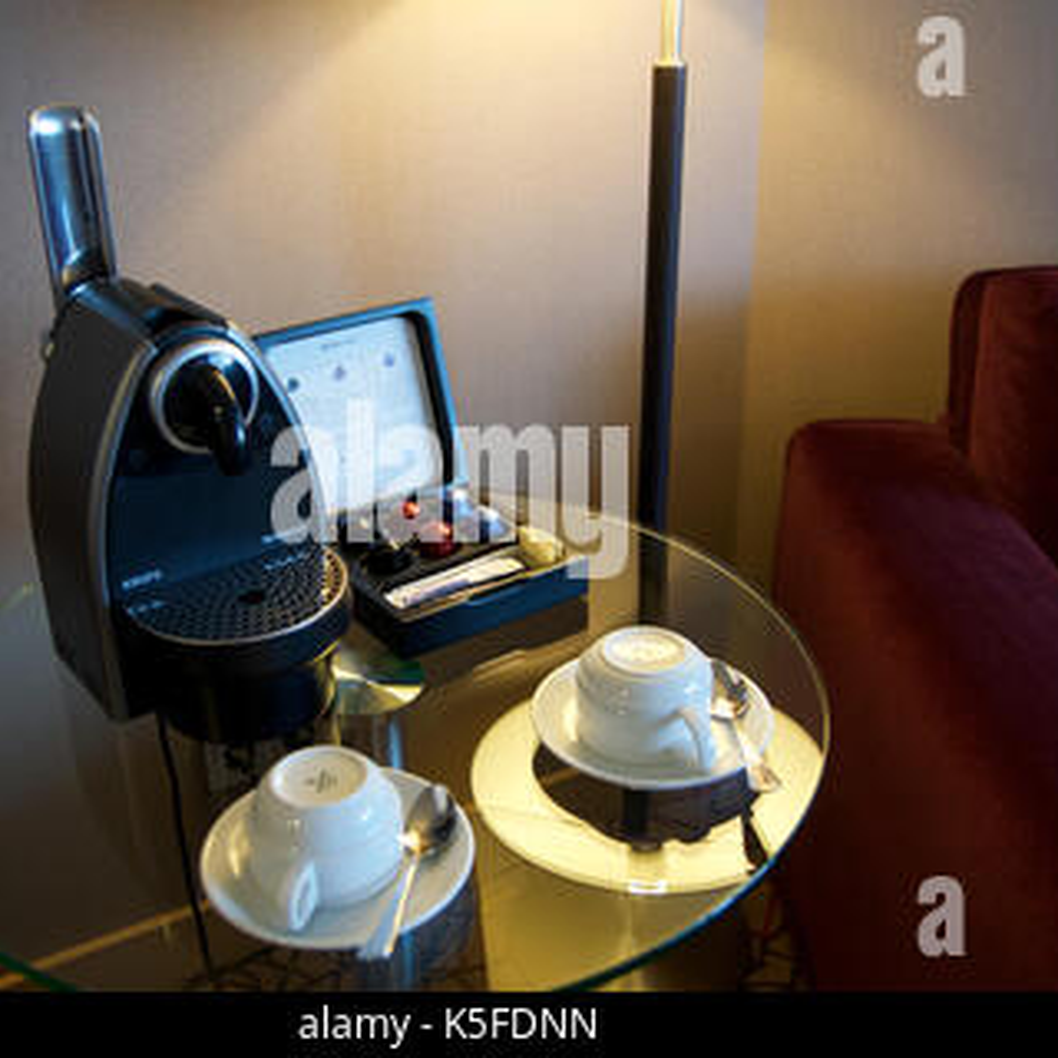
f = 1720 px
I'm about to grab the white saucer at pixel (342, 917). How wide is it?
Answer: 132 mm.
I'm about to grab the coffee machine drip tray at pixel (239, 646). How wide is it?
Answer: 133 mm.
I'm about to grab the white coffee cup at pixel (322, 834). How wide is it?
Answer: 91 mm.
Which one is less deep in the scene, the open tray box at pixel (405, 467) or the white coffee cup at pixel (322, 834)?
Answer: The white coffee cup.
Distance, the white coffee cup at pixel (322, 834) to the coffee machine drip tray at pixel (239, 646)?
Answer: 141 mm.
